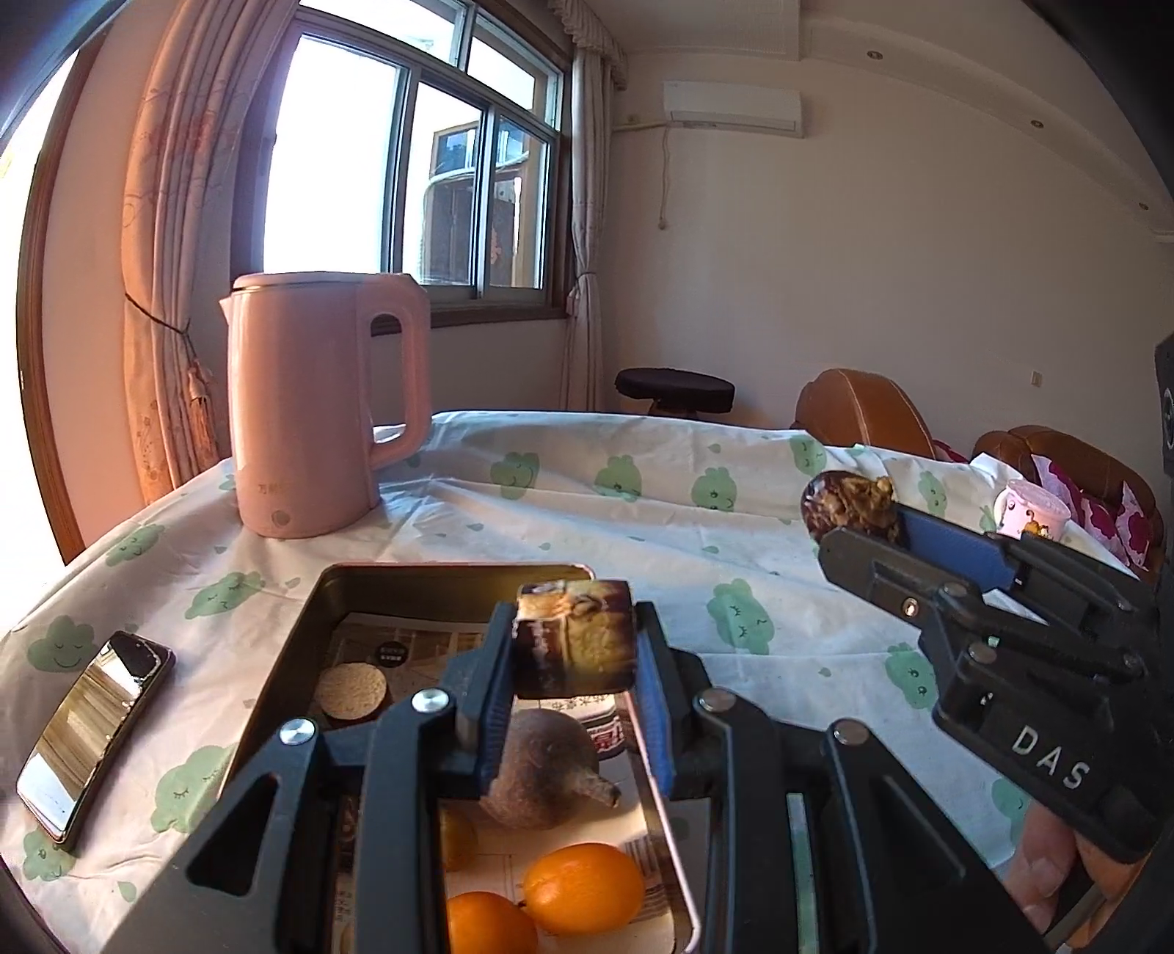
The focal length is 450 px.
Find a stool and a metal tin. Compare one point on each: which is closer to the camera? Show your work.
Stool: at (676, 390), depth: about 197.7 cm
Metal tin: at (441, 577), depth: about 23.3 cm
Compare the depths: 23.3 < 197.7
Closer: metal tin
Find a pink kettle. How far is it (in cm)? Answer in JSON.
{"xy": [323, 404], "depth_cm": 30.8}
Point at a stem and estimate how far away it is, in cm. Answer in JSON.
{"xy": [598, 790], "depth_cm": 12.2}
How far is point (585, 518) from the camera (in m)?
0.373
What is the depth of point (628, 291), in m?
2.392
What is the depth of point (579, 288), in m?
2.174
